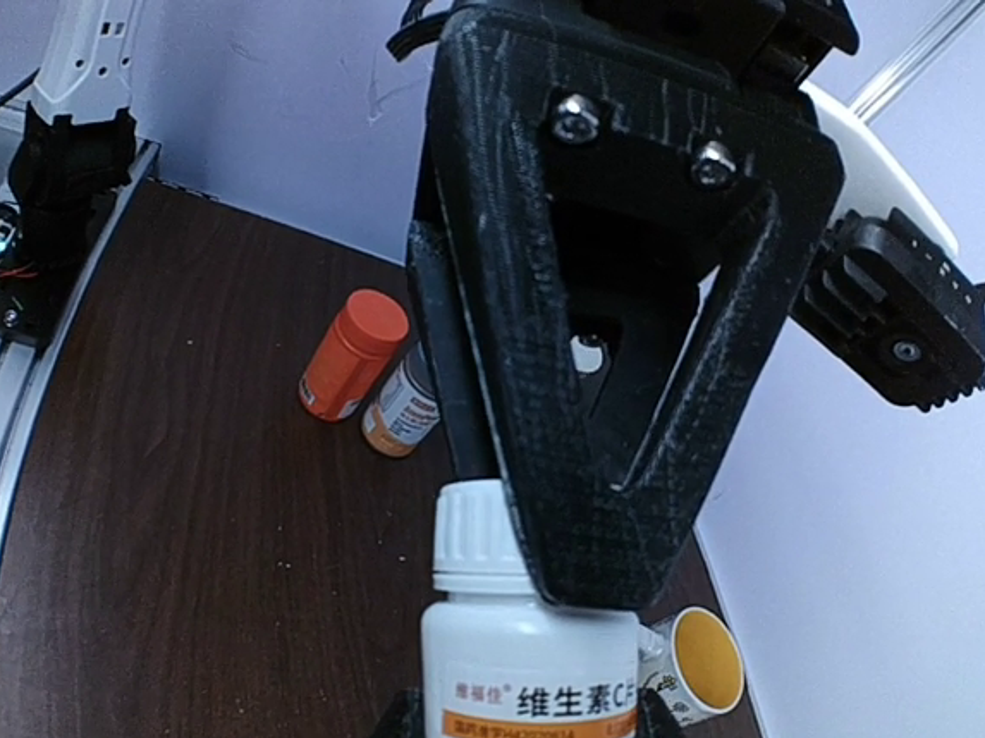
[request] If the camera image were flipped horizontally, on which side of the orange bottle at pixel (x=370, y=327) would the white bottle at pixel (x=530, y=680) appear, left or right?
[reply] left
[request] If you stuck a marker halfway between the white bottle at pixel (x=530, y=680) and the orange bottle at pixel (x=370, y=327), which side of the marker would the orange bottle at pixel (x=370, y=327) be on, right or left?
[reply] left
